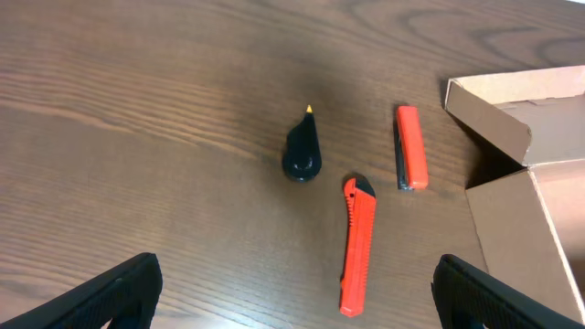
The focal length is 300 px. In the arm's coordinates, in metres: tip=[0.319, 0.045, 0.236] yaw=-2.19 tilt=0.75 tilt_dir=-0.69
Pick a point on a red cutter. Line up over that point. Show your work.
Red cutter: at (358, 191)
Going straight down, the gripper lands at: (278, 259)
Error right in the image ≈ 0.090 m
Error up in the image ≈ 0.075 m
Image right, in the arm's axes = (cos(yaw), sin(yaw)) = (cos(-2.19), sin(-2.19)) = (-0.580, -0.814)
Image up, in the arm's axes = (-sin(yaw), cos(yaw)) = (0.814, -0.580)
Move = error right * image right + error up * image up = 0.090 * (-0.580, -0.814) + 0.075 * (0.814, -0.580) = (0.009, -0.117) m
Goal = tip + move = (0.319, 0.045) + (0.009, -0.117) = (0.328, -0.072) m
Length of the move = sqrt(0.009^2 + (-0.117)^2) = 0.117 m
Lined up before the move (within 0.02 m)? 0.117 >= 0.02, so no
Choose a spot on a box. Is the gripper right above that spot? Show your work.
Box: at (521, 108)
Going straight down, the gripper lands at: (278, 259)
Error right in the image ≈ 0.308 m
Error up in the image ≈ 0.188 m
Image right, in the arm's axes = (cos(yaw), sin(yaw)) = (cos(-2.19), sin(-2.19)) = (-0.580, -0.814)
Image up, in the arm's axes = (-sin(yaw), cos(yaw)) = (0.814, -0.580)
Move = error right * image right + error up * image up = 0.308 * (-0.580, -0.814) + 0.188 * (0.814, -0.580) = (-0.026, -0.360) m
Goal = tip + move = (0.319, 0.045) + (-0.026, -0.360) = (0.293, -0.315) m
Length of the move = sqrt((-0.026)^2 + (-0.360)^2) = 0.361 m
Lined up (within 0.02 m)? 0.361 >= 0.02, so no
